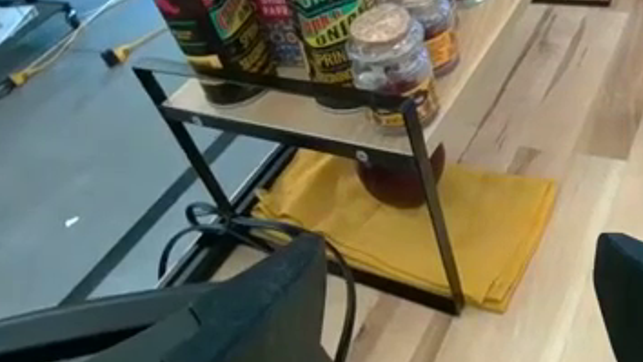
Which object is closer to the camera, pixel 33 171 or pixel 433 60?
pixel 433 60

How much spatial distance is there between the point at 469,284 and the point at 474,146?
149 millimetres

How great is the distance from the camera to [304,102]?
0.363m

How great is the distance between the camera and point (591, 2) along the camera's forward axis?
60.1 centimetres

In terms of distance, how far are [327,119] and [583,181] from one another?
0.224m

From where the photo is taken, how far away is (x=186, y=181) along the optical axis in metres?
1.929

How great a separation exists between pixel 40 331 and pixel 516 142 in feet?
1.228

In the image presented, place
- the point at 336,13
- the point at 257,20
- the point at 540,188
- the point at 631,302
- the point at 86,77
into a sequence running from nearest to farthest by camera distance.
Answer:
the point at 631,302 < the point at 336,13 < the point at 257,20 < the point at 540,188 < the point at 86,77

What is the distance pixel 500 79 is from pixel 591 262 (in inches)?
9.07

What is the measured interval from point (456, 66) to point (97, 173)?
76.67 inches

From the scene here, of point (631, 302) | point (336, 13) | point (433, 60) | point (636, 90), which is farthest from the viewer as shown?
point (636, 90)

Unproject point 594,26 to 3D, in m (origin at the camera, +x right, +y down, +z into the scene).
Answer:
(0.281, -0.159, 0.570)

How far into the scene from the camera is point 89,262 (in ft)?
5.861

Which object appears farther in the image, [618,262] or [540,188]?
[540,188]

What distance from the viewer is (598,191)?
425mm

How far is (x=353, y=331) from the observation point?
0.410 m

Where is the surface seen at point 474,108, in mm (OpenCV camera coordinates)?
(144, -68, 536)

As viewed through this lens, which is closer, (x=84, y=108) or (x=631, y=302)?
(x=631, y=302)

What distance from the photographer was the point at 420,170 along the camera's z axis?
30.4 cm

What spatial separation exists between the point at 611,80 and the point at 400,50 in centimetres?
31.8

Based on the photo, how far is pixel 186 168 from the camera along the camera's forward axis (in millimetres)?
1978

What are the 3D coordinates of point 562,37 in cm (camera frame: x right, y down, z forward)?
(24.7, -14.8, 57.4)

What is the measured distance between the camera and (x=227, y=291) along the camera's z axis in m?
0.082
